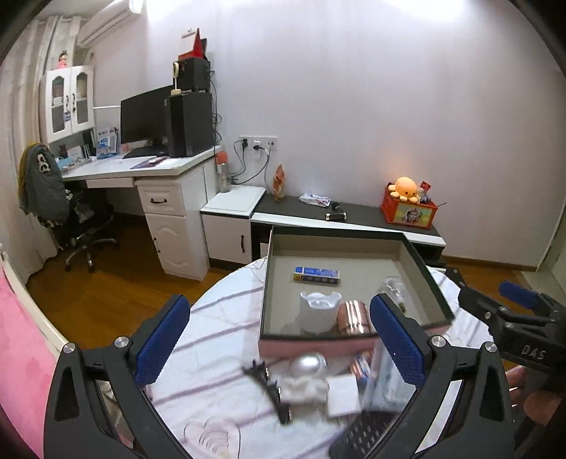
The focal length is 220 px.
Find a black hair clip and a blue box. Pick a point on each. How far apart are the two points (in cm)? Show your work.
Black hair clip: pixel (269, 388), depth ≈ 20.8 cm
Blue box: pixel (317, 274), depth ≈ 36.3 cm
Difference across the image ≈ 13.6 cm
Depth difference = 36.3 − 20.8 = 15.5 cm
Distance = √(difference across the image² + depth difference²) = √(13.6² + 15.5²) = 20.6 cm
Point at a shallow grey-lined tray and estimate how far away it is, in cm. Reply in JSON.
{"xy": [430, 279], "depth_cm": 30.1}
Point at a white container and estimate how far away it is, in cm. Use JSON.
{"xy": [320, 311], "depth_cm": 26.0}
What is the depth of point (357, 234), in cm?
42.1
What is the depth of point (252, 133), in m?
1.286
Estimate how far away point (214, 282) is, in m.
1.319
